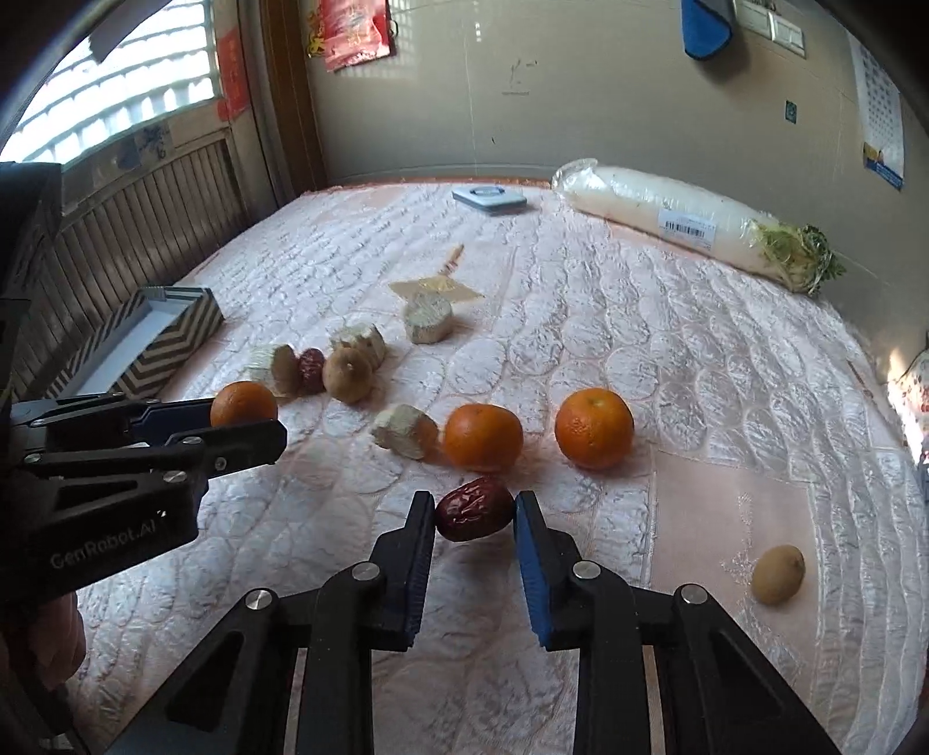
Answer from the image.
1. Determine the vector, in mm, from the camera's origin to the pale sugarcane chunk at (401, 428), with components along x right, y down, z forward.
[-26, 6, 141]
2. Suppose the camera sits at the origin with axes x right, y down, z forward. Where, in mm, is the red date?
[3, 31, 113]
